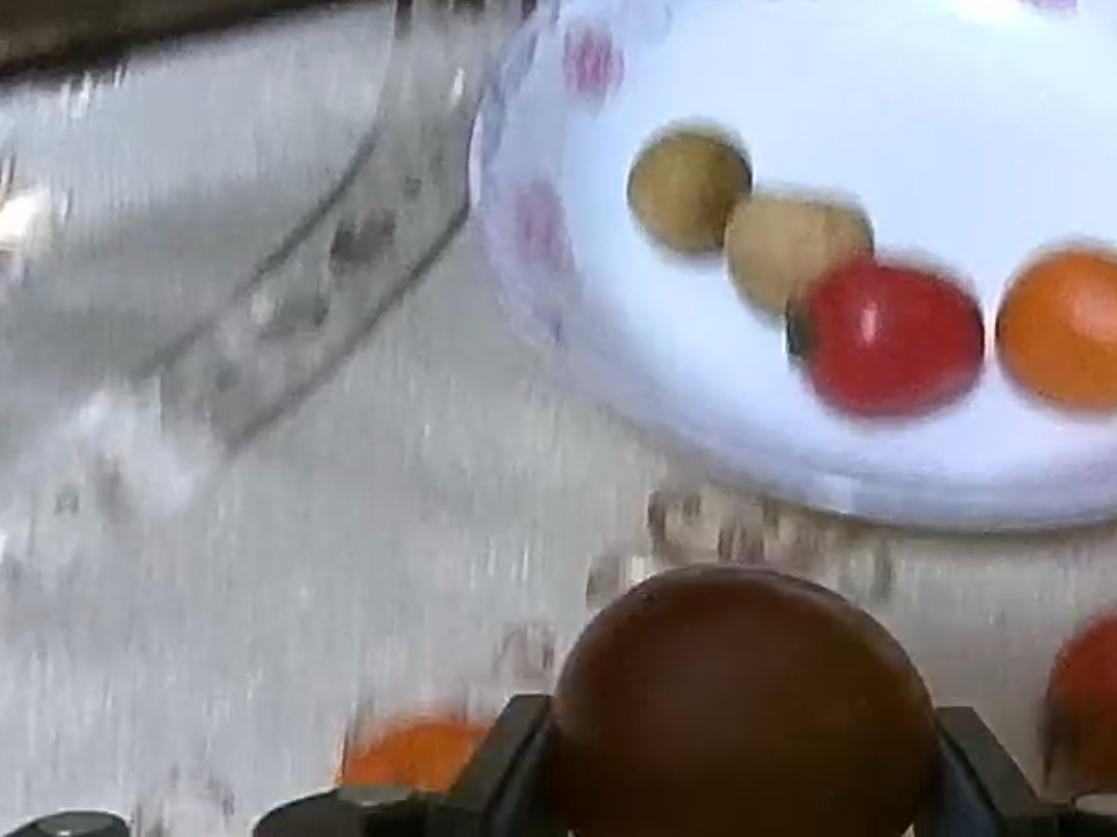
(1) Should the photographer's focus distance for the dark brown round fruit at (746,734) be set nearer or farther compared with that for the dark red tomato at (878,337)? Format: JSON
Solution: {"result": "nearer"}
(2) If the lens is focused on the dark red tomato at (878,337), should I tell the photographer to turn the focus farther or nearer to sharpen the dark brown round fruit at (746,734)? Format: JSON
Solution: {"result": "nearer"}
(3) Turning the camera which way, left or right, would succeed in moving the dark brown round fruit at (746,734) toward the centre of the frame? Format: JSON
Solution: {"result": "right"}
